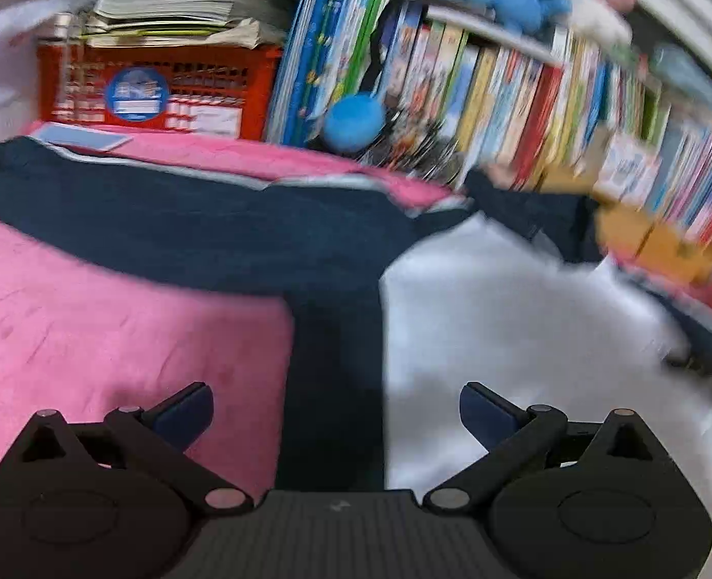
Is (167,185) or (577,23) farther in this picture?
(577,23)

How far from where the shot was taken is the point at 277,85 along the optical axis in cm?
40.7

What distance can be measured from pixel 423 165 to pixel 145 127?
1.244 ft

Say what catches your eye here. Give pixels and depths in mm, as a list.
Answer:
- pink blanket (59, 321): 166 mm
- blue ball (356, 121): 417 mm

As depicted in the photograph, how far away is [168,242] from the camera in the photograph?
242mm

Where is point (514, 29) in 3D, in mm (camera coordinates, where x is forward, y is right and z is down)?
(402, 221, -353)

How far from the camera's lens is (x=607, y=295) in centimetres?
34.7

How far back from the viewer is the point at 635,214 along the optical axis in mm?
490

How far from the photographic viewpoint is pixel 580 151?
51.1cm

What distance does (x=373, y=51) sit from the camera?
40.9cm

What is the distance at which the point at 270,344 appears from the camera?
200mm

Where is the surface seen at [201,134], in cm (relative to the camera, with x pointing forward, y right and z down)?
(42.7, -19.2, -19.6)

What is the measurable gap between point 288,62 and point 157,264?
308 millimetres

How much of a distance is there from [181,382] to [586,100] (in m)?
0.635

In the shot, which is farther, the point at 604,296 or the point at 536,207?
the point at 536,207

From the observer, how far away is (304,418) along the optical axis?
16.5cm

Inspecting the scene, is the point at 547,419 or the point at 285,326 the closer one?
the point at 547,419

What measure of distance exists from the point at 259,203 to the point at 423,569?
1.003ft
